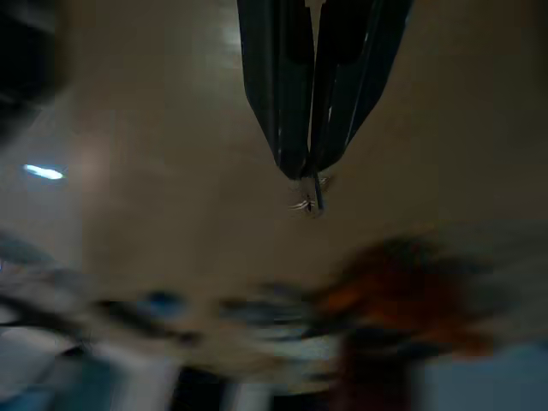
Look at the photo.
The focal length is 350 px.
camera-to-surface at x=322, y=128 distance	8.1 centimetres.
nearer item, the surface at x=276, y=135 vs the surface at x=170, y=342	The surface at x=276, y=135.
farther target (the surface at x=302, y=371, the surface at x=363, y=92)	The surface at x=302, y=371.
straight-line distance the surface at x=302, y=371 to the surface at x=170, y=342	33.4 centimetres.
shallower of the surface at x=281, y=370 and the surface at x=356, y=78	The surface at x=356, y=78.
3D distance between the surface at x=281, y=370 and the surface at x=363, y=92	91.2 centimetres.
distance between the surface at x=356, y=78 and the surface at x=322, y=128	1.4 centimetres.
